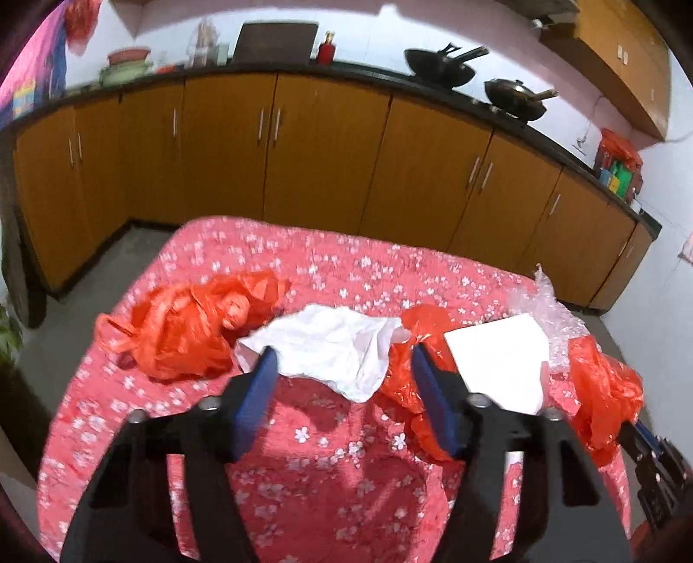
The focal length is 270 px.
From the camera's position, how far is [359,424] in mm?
161

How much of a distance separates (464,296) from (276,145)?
0.824 m

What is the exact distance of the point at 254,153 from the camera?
848mm

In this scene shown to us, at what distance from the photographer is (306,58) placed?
0.987 metres

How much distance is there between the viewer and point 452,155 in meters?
0.816

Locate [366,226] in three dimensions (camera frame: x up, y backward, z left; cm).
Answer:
(21.4, -101.9, -7.8)

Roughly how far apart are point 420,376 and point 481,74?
63.65 inches

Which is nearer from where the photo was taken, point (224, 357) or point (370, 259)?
point (224, 357)

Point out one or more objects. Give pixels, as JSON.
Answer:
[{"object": "tissue", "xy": [333, 346]}]

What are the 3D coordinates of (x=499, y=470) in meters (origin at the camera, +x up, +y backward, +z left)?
(-0.043, -0.042, -0.035)

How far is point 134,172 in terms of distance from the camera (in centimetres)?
86.8

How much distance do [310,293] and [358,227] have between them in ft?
2.662

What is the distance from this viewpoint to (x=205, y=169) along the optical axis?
88.4 cm

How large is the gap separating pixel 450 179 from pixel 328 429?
3.095ft

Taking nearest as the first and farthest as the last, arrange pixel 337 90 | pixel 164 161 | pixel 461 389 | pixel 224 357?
pixel 461 389
pixel 224 357
pixel 337 90
pixel 164 161

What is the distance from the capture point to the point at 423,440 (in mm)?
143

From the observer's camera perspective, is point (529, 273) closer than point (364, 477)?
No

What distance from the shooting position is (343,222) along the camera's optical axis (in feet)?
3.330
